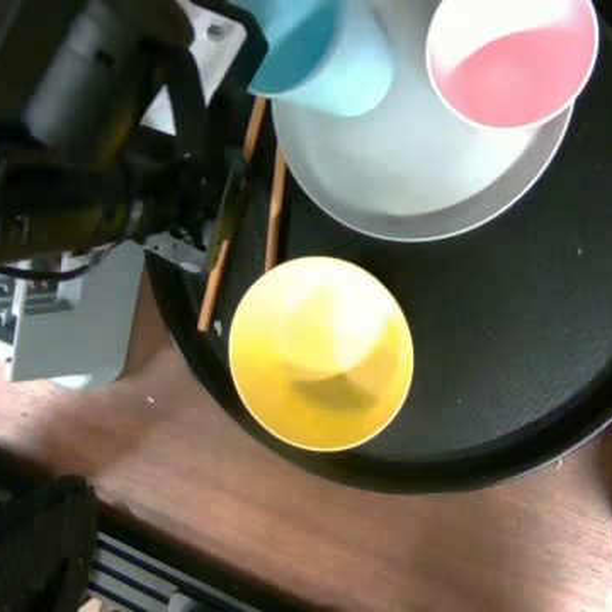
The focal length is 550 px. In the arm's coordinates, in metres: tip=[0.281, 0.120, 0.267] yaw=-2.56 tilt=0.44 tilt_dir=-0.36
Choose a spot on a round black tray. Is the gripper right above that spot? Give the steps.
Round black tray: at (548, 298)
Spot straight below the gripper: (472, 327)
Error right in the image ≈ 0.046 m
Error up in the image ≈ 0.020 m
Image right, in the arm's axes = (cos(yaw), sin(yaw)) = (cos(-2.56), sin(-2.56)) = (-0.836, -0.549)
Image up, in the arm's axes = (-sin(yaw), cos(yaw)) = (0.549, -0.836)
Move = error right × image right + error up × image up = 0.046 × (-0.836, -0.549) + 0.020 × (0.549, -0.836) = (-0.027, -0.042) m
Goal = tip + move = (0.281, 0.120) + (-0.027, -0.042) = (0.254, 0.078) m
Distance to move = √((-0.027)² + (-0.042)²) = 0.050 m
Lined up (within 0.02 m)? 0.050 ≥ 0.02, so no
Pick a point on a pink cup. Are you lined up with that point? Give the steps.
Pink cup: at (514, 48)
Spot straight below the gripper: (472, 327)
Error right in the image ≈ 0.023 m
Error up in the image ≈ 0.148 m
Image right, in the arm's axes = (cos(yaw), sin(yaw)) = (cos(-2.56), sin(-2.56)) = (-0.836, -0.549)
Image up, in the arm's axes = (-sin(yaw), cos(yaw)) = (0.549, -0.836)
Move = error right × image right + error up × image up = 0.023 × (-0.836, -0.549) + 0.148 × (0.549, -0.836) = (0.062, -0.136) m
Goal = tip + move = (0.281, 0.120) + (0.062, -0.136) = (0.343, -0.016) m
Distance to move = √(0.062² + (-0.136)²) = 0.149 m
Lined up (within 0.02 m)? 0.149 ≥ 0.02, so no
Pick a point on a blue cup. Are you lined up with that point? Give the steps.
Blue cup: at (323, 73)
Spot straight below the gripper: (472, 327)
Error right in the image ≈ -0.070 m
Error up in the image ≈ 0.137 m
Image right, in the arm's axes = (cos(yaw), sin(yaw)) = (cos(-2.56), sin(-2.56)) = (-0.836, -0.549)
Image up, in the arm's axes = (-sin(yaw), cos(yaw)) = (0.549, -0.836)
Move = error right × image right + error up × image up = -0.070 × (-0.836, -0.549) + 0.137 × (0.549, -0.836) = (0.134, -0.076) m
Goal = tip + move = (0.281, 0.120) + (0.134, -0.076) = (0.415, 0.044) m
Distance to move = √(0.134² + (-0.076)²) = 0.154 m
Lined up (within 0.02 m)? 0.154 ≥ 0.02, so no
